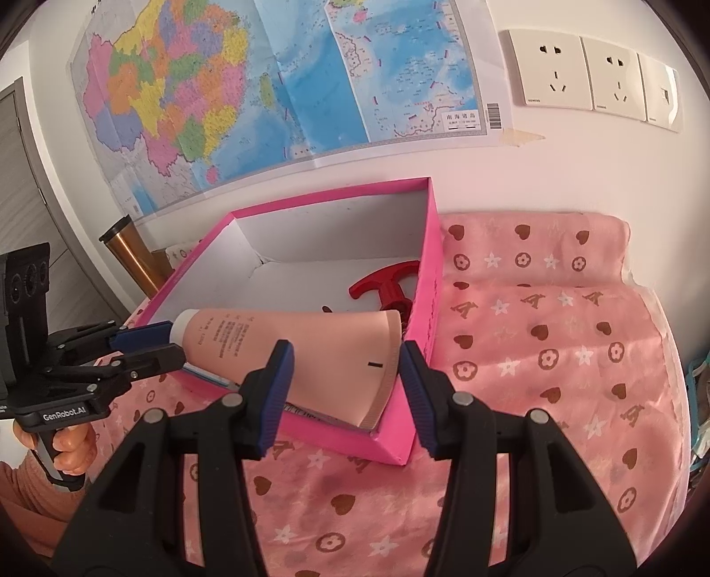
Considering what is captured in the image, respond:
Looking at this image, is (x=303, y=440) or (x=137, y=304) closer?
(x=303, y=440)

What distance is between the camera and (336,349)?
0.404 ft

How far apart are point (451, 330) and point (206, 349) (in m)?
0.212

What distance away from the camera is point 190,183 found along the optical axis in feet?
1.406

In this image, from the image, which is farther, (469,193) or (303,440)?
(469,193)

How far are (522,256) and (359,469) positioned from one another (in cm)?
27.7

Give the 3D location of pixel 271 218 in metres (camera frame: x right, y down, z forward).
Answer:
(-0.101, -0.083, 0.362)

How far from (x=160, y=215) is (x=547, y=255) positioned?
74.5cm

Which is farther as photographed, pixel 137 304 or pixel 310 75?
pixel 137 304

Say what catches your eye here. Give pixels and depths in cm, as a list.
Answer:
- pink patterned cloth (555, 355): 17.7 cm
- copper cylinder (133, 256): 44.2 cm

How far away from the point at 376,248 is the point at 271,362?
0.261m

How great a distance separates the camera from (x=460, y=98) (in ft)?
0.699

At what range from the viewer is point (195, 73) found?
0.269 metres

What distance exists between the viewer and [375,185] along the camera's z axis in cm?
27.7

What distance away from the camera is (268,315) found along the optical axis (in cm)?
15.2

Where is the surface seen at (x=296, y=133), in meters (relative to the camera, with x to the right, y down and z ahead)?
(-0.060, -0.181, 0.303)

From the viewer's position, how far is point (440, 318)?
0.861 ft

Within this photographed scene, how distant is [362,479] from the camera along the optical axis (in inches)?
6.50
